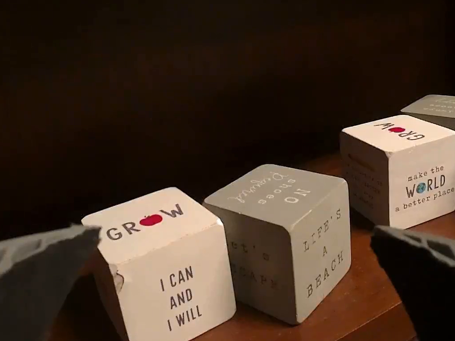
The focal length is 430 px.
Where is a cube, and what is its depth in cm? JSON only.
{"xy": [283, 217], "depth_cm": 26.8}
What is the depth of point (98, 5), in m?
0.43
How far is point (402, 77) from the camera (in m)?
0.65
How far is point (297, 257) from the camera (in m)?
0.27
